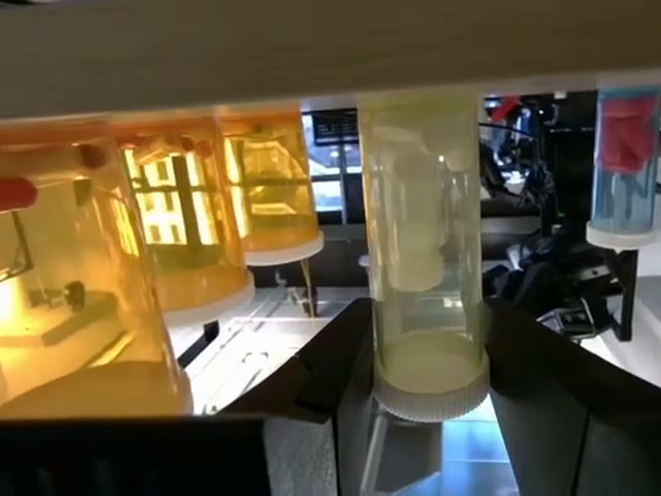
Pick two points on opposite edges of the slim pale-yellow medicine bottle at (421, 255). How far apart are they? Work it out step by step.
True span ≈ 2.4 cm
Endpoints: (370, 257), (480, 254)
Span in pixels = √((480 − 370)² + (257 − 254)²) = 110 px
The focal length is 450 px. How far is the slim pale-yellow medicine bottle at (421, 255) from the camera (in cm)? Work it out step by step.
Depth = focal length × true span ÷ span in pixels = 450 × 2.4 ÷ 110 = 9.8 cm
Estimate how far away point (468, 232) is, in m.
0.10
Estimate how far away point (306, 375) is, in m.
0.07
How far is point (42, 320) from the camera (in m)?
0.13
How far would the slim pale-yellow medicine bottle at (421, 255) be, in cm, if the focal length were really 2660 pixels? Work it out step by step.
Depth = focal length × true span ÷ span in pixels = 2660 × 2.4 ÷ 110 = 58.0 cm
